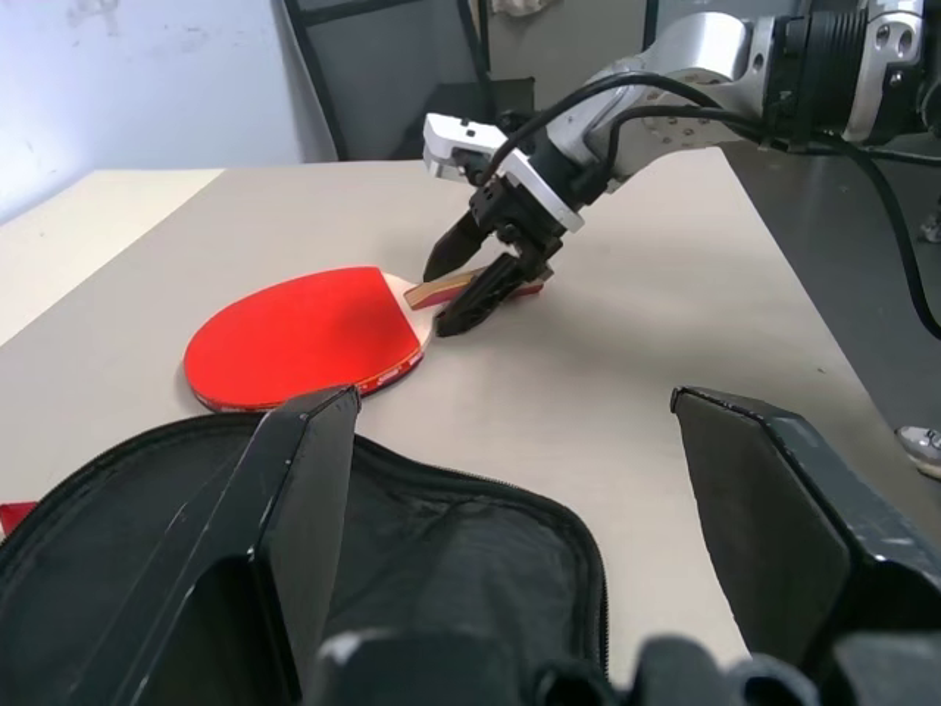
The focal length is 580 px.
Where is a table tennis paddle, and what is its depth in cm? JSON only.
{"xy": [355, 324], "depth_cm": 38.6}
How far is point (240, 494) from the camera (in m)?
0.06
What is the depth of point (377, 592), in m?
0.24
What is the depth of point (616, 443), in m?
0.30
